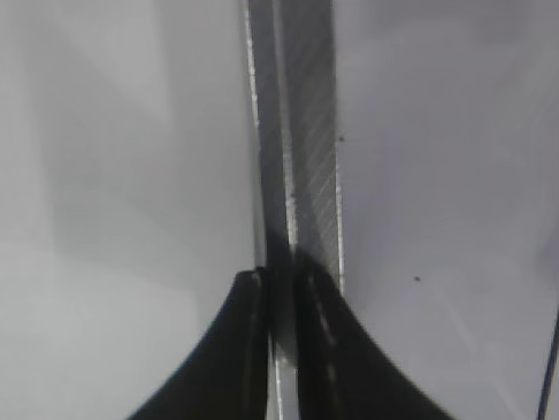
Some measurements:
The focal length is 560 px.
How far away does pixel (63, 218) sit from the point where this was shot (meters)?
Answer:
0.157
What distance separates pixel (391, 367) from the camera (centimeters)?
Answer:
8.4
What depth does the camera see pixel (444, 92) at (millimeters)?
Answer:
155
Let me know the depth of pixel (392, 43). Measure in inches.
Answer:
5.8
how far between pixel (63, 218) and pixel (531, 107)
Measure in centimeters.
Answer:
13.4
